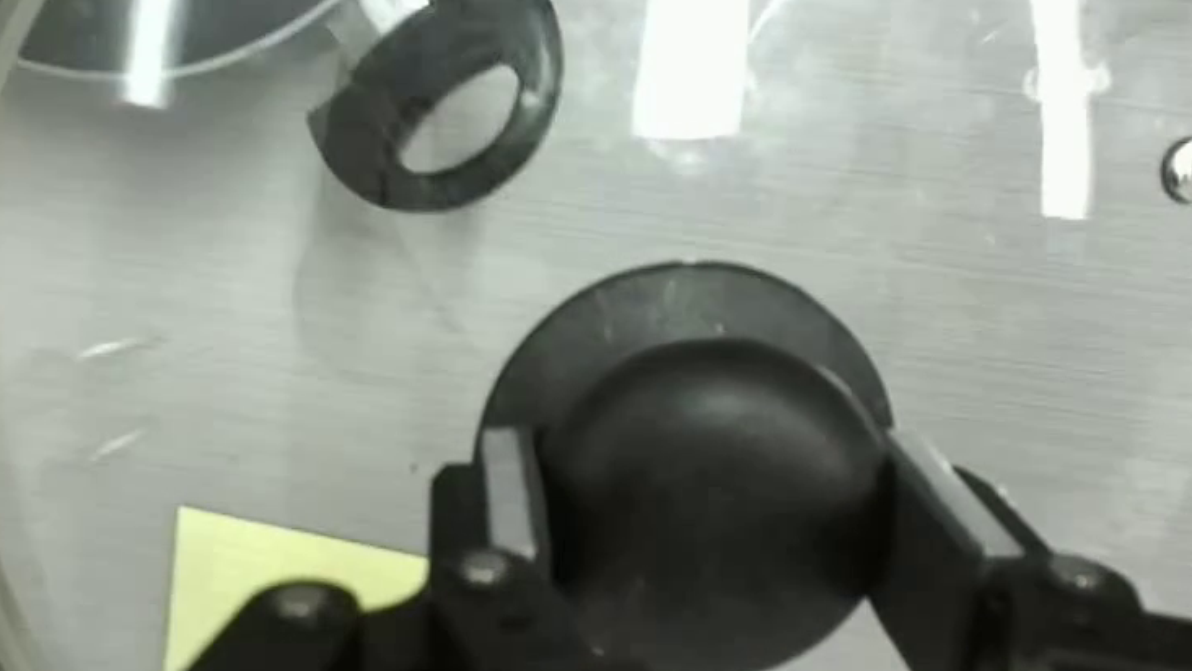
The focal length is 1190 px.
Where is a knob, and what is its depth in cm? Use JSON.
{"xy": [709, 474], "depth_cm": 15.0}
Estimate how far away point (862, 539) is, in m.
0.154
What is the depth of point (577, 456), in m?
0.153
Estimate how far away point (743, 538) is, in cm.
15.1
